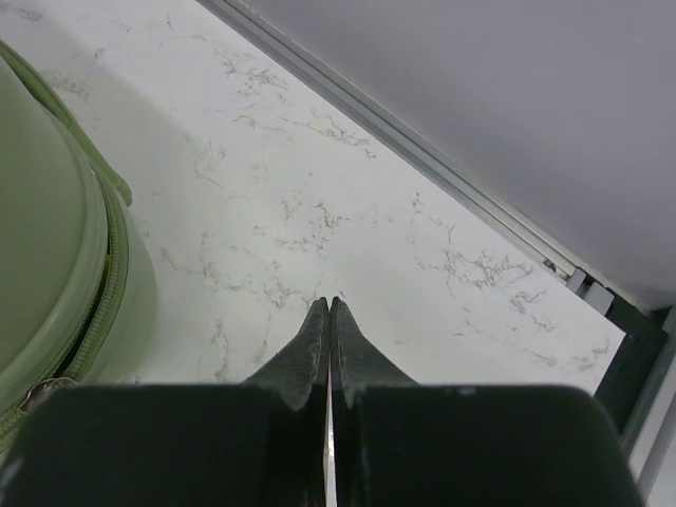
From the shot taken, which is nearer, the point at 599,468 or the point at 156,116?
the point at 599,468

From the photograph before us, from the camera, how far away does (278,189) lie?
0.338 metres

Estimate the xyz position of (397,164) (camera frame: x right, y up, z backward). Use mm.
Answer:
(54, 80, -365)

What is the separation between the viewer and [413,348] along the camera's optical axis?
0.985 feet

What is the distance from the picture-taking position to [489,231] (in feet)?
1.145

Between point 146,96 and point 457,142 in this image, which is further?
point 457,142

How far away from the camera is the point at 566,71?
0.294 m

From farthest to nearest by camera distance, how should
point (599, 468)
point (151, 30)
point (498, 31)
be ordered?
1. point (151, 30)
2. point (498, 31)
3. point (599, 468)

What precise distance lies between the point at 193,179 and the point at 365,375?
289 mm

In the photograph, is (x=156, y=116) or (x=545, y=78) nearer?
(x=545, y=78)

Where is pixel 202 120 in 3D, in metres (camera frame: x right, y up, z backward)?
(-0.116, 0.116, -0.356)

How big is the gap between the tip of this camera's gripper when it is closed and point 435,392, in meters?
0.115

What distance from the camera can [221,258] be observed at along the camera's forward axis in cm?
30.8

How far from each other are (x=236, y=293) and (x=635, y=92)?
1.008 feet

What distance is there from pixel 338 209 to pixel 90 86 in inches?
9.57

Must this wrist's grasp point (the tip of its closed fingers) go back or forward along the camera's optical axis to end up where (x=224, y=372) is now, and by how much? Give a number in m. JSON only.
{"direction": "forward", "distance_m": 0.127}

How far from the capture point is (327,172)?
0.351 metres

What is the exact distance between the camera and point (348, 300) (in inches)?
12.13

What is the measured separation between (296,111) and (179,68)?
116 millimetres

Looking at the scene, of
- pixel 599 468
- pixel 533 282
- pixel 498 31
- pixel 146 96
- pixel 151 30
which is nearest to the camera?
pixel 599 468

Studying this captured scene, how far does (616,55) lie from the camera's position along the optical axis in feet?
0.878

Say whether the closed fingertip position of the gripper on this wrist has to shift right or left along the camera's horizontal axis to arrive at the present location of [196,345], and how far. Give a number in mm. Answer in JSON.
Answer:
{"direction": "left", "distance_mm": 93}

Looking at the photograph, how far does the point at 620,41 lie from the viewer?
0.858 ft

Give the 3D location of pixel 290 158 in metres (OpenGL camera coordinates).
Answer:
(-0.038, 0.081, -0.352)

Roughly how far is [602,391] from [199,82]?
422 millimetres

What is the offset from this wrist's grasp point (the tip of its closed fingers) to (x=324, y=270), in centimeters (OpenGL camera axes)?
(-0.7, 0.8, -16.6)

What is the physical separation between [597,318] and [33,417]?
0.381 meters
